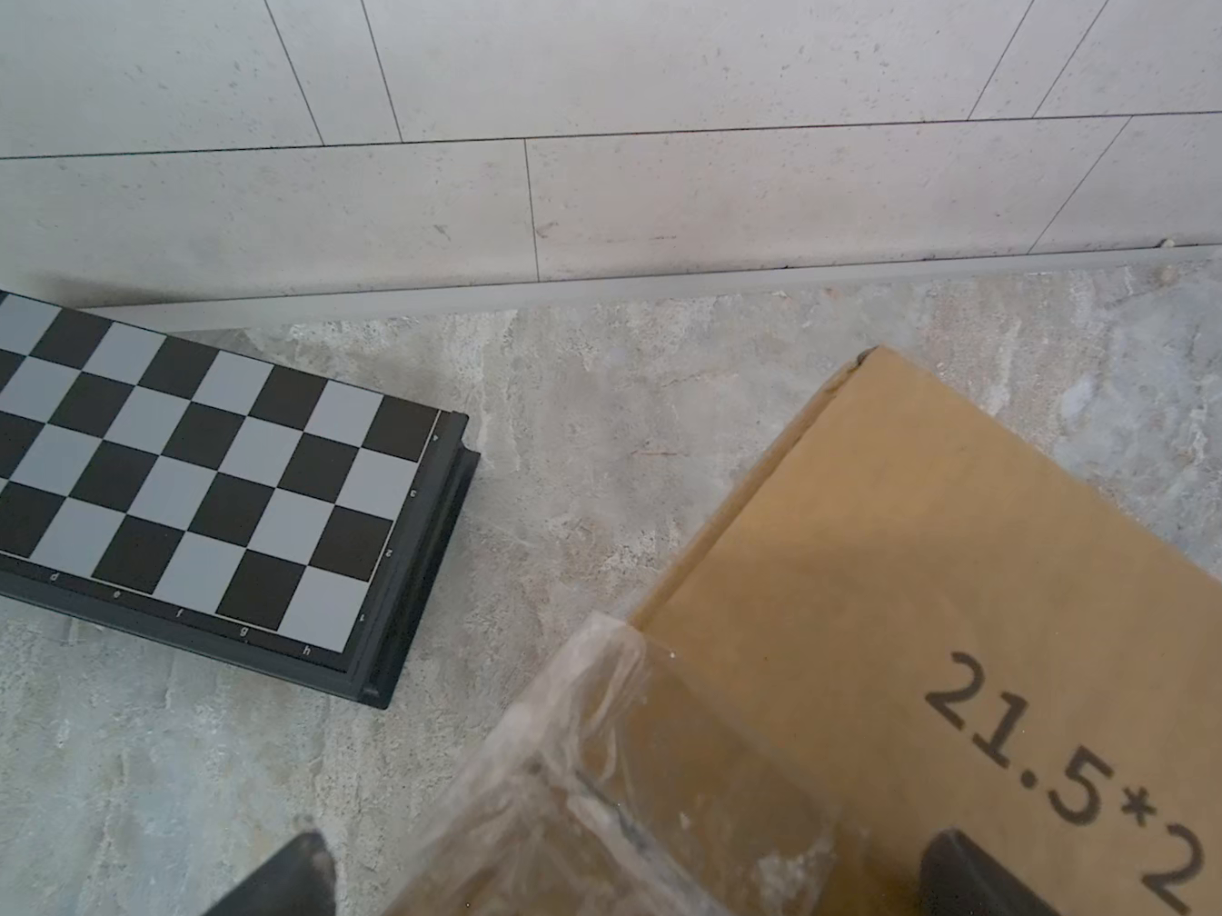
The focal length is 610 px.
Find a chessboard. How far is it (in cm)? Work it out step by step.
Location: (173, 488)
Endpoints: (96, 621), (180, 338)
Span in pixels = sqrt((180 - 96)^2 + (621 - 338)^2) = 295 px
Physical span ≈ 12.7 cm
Depth = focal length * physical span / span in pixels = 610 * 12.7 / 295 = 26.3 cm
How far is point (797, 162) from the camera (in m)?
0.335
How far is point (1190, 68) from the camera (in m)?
0.314
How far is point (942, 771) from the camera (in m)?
0.099
